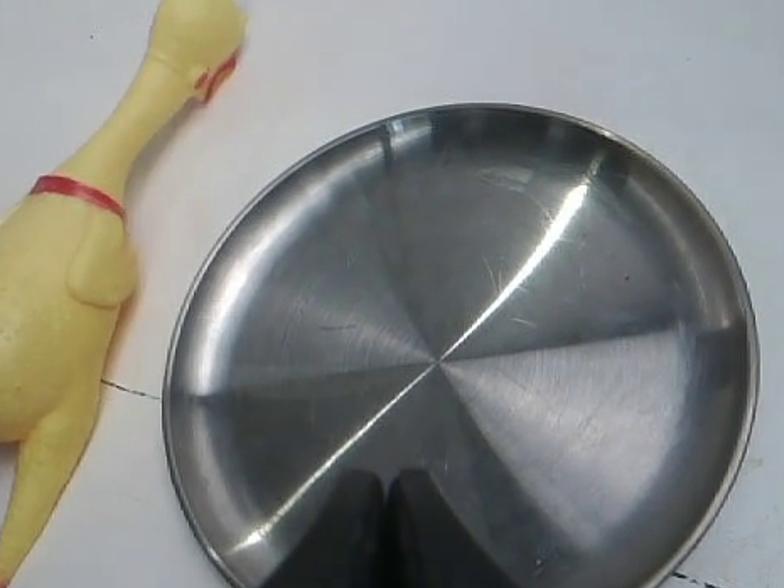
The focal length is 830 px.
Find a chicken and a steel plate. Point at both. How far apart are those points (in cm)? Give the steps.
Chicken: at (21, 309), depth ≈ 38.0 cm
Steel plate: at (508, 309), depth ≈ 39.1 cm
Gap in the image plane ≈ 22.4 cm
Depth gap = 39.1 - 38.0 = 1.1 cm
Straight-line distance = √(gap in the image plane² + depth gap²) = √(22.4² + 1.1²) = 22.4 cm
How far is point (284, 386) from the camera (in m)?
0.41
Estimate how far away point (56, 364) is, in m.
0.39
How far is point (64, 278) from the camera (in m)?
0.39
